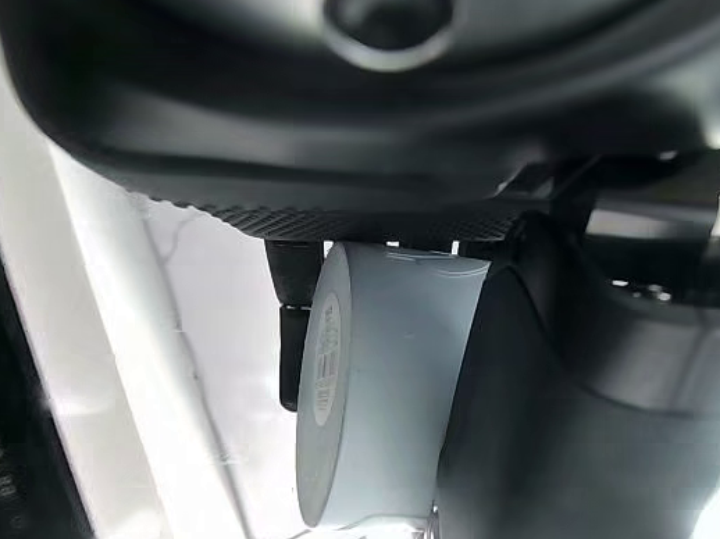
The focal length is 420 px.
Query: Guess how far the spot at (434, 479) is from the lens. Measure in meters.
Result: 0.085 m
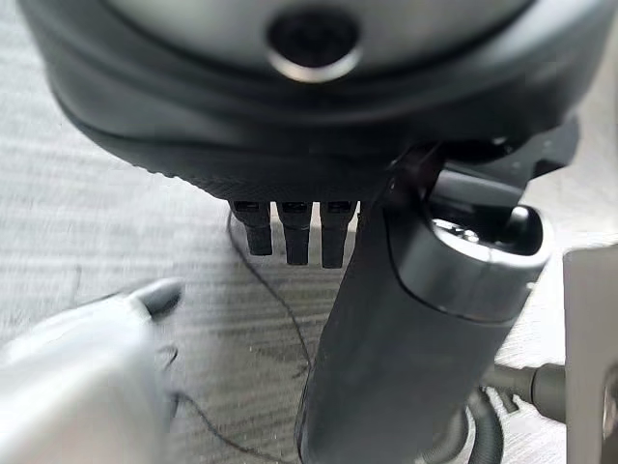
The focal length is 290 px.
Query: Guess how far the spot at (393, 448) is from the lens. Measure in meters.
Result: 0.084 m
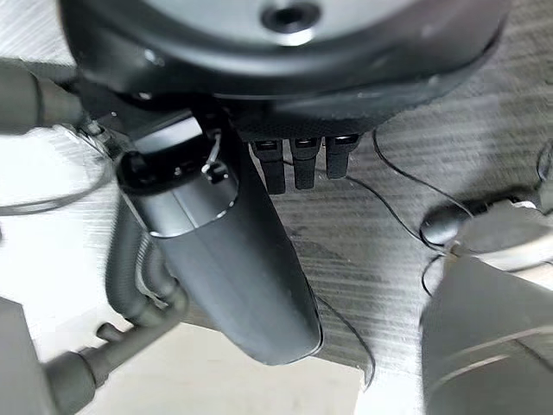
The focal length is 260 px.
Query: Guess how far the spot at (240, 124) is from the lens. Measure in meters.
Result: 0.070 m
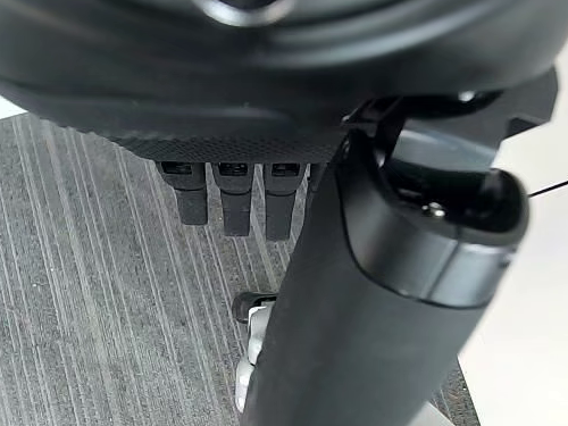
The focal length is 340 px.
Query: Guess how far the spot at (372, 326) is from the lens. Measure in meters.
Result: 0.063 m
